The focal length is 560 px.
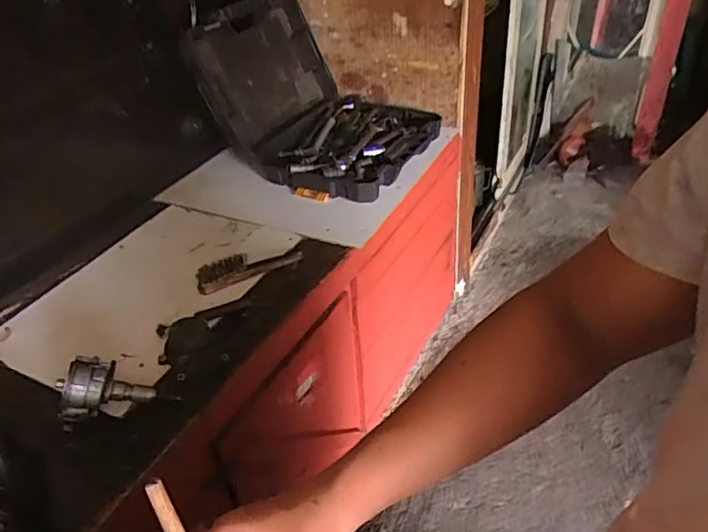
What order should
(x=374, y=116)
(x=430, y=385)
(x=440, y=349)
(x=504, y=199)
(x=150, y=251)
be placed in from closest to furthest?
(x=430, y=385) < (x=150, y=251) < (x=374, y=116) < (x=440, y=349) < (x=504, y=199)

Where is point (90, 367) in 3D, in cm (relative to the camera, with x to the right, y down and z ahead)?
(-37.7, 14.5, 79.5)

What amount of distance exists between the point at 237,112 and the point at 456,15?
0.578 m

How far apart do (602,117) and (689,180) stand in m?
2.455

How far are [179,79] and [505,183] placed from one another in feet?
4.838

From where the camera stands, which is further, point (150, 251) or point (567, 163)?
point (567, 163)

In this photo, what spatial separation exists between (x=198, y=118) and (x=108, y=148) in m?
0.226

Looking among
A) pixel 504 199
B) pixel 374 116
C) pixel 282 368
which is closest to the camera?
pixel 282 368

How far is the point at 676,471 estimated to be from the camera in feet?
0.880

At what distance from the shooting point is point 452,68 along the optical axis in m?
1.456

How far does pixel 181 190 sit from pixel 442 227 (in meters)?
0.748

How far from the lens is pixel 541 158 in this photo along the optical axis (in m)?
2.552

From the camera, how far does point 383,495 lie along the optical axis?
385 mm

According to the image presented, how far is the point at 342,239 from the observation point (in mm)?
1162

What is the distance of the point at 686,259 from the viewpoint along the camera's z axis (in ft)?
0.969

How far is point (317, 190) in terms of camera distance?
128.7 cm

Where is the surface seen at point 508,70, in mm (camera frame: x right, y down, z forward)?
(557, -704, 2043)

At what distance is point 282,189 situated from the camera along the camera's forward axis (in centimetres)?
133.1

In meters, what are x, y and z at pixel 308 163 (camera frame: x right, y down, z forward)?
(-0.108, -0.238, 1.317)

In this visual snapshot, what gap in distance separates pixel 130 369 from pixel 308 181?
22.84 inches

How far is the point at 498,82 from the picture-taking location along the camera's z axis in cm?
196.5

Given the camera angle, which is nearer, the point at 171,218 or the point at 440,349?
the point at 171,218

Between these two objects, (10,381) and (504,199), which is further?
(504,199)
